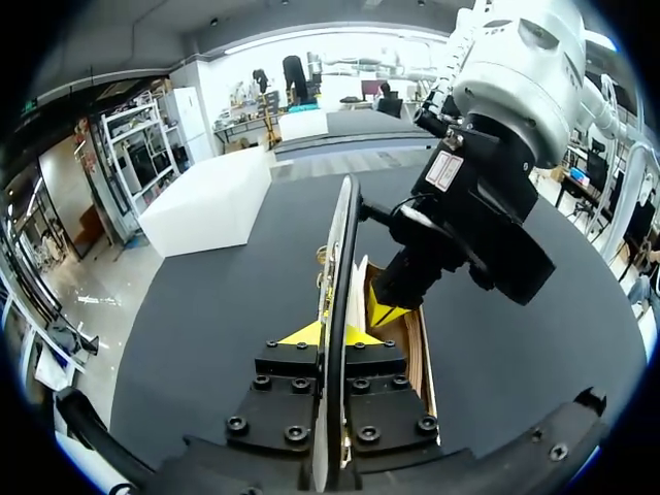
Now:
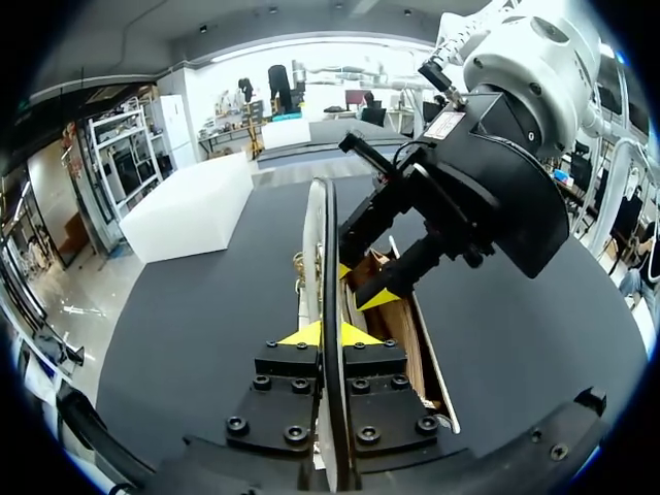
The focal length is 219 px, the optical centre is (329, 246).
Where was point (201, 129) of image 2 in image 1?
[216, 120]
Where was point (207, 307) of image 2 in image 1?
[227, 302]
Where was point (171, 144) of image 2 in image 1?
[186, 136]
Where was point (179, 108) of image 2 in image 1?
[194, 100]
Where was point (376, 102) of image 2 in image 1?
[393, 93]
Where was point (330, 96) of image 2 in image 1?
[346, 86]
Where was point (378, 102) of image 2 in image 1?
[395, 93]
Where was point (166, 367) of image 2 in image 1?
[186, 360]
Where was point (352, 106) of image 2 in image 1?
[368, 96]
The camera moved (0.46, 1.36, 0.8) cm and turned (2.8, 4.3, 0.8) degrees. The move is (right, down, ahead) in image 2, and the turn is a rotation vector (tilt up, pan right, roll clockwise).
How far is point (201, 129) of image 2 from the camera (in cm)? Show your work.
In image 1: (216, 120)
Lens distortion: too large to triangulate
Depth ~ 418.4 cm
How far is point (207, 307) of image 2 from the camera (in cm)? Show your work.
In image 1: (227, 302)
Lens distortion: too large to triangulate
Depth ~ 34.7 cm
